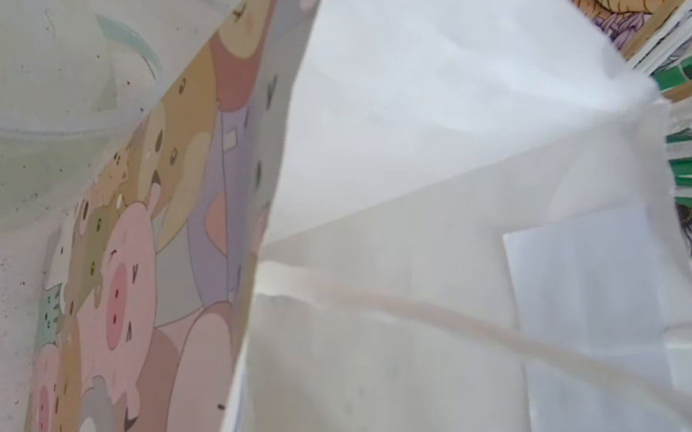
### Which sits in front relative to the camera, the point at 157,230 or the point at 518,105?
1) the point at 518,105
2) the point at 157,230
2

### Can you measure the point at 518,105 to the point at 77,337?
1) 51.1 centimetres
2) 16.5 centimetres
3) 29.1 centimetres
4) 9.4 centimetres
2

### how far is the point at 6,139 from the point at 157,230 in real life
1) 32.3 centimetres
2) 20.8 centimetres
2

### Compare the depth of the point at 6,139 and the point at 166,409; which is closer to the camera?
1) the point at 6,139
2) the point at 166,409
2

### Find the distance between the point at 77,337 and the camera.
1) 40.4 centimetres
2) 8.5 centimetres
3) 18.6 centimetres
3

